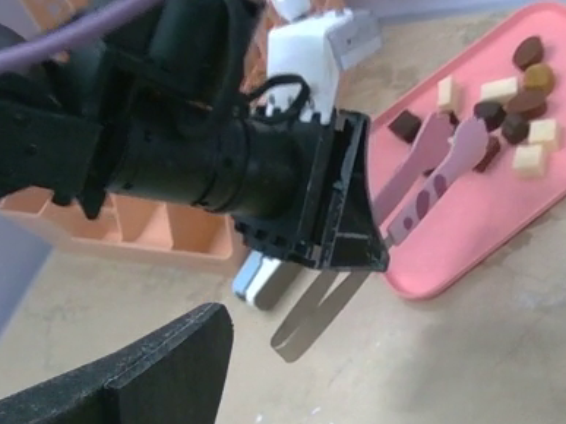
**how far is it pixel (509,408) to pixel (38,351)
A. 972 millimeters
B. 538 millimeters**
B

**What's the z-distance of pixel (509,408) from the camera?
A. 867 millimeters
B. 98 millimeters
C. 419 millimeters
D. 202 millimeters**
C

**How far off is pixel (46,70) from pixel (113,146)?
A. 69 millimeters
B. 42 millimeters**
B

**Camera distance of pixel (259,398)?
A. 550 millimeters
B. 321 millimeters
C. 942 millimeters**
A

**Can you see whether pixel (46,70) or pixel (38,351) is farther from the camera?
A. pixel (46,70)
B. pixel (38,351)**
B

